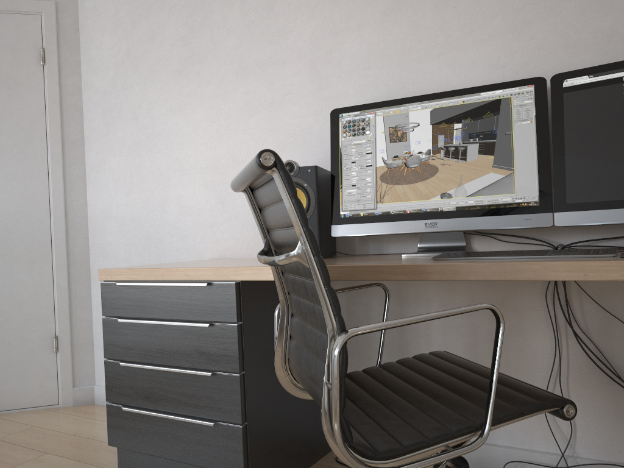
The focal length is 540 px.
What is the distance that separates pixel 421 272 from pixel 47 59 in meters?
2.46

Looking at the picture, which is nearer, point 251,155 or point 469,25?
point 469,25

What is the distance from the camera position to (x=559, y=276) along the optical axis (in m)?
1.18

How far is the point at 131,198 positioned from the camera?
2.71 m

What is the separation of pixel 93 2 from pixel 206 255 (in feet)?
4.96

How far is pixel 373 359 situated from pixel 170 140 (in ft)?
4.56

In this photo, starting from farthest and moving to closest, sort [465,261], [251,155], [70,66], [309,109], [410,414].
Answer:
[70,66], [251,155], [309,109], [465,261], [410,414]

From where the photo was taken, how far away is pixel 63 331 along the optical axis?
9.29 feet

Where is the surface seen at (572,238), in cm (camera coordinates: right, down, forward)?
(82, 1, 170)

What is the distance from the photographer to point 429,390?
1256 mm

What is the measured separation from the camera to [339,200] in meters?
1.90

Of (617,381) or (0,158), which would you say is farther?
(0,158)

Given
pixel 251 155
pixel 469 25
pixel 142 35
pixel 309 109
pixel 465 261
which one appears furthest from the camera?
pixel 142 35

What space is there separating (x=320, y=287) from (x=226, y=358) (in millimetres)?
769

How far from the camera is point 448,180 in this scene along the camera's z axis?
1.74m

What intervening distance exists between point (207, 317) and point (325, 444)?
0.74m

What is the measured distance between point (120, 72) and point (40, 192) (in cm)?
76

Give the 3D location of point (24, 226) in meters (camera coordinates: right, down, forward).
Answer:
(-1.49, -0.04, 2.80)

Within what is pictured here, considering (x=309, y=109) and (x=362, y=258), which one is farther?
(x=309, y=109)

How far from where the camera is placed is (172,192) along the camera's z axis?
257cm

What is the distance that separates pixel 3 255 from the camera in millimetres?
2774

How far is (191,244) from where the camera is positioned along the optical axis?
2513 millimetres

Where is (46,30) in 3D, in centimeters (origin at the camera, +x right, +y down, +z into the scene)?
(-140, -107, 284)
